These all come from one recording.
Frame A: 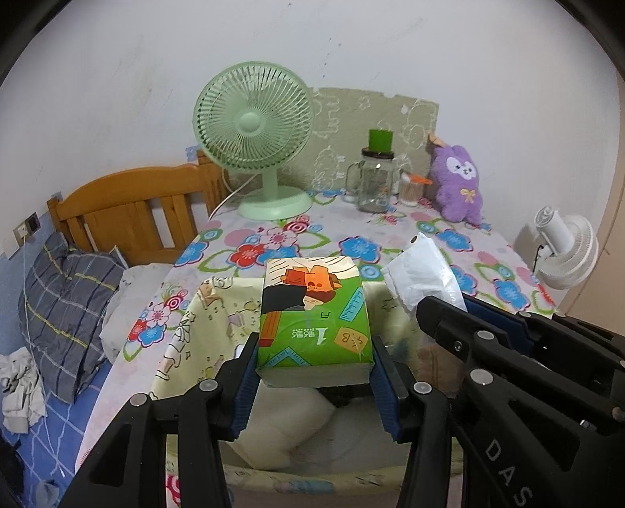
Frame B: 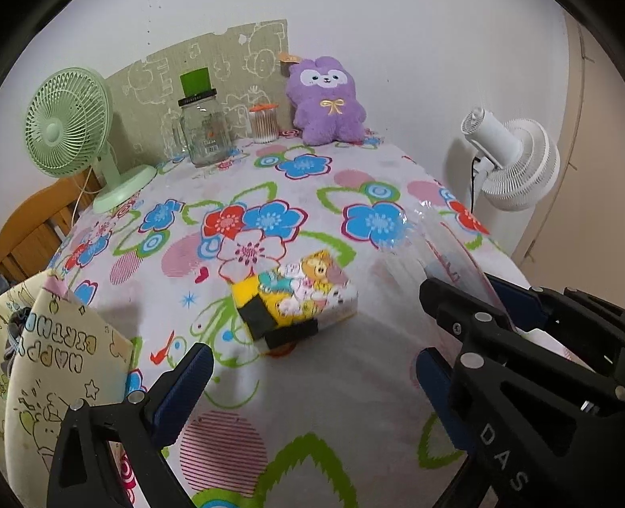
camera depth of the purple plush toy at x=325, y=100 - 0.38 meters
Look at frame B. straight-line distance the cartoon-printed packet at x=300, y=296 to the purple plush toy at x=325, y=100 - 0.39 meters
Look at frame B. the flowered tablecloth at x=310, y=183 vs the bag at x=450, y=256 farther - the flowered tablecloth
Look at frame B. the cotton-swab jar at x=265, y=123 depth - 0.44 meters
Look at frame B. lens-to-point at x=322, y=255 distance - 0.18 meters
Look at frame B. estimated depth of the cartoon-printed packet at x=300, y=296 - 0.15 meters
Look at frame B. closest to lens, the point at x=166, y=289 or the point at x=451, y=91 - the point at x=166, y=289
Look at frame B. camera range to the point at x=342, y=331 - 0.16 meters
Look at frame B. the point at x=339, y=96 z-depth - 0.38 meters
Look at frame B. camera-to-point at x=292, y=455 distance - 0.10 meters
